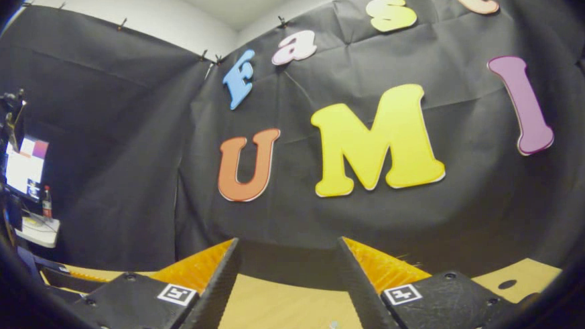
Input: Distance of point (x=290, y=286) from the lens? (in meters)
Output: 0.588 meters
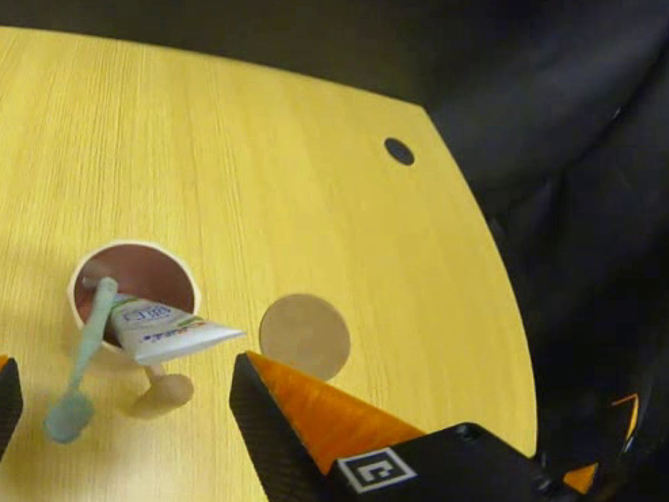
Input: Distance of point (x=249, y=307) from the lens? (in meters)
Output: 0.354 meters
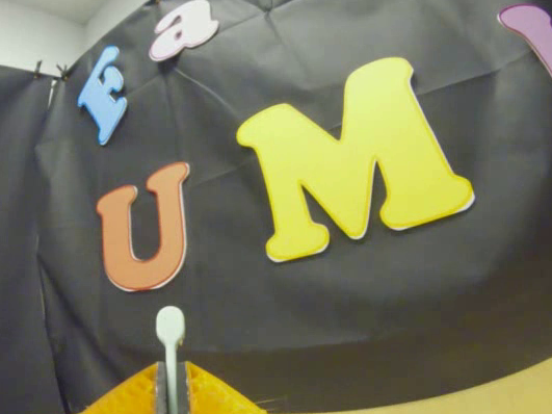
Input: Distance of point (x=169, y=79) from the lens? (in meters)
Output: 0.830 meters
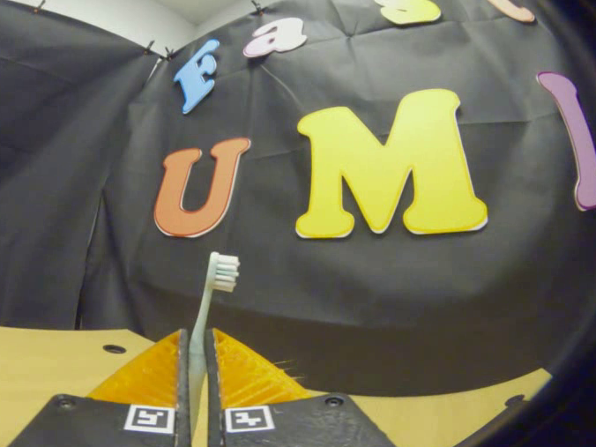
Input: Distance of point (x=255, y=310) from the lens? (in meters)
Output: 0.526 meters
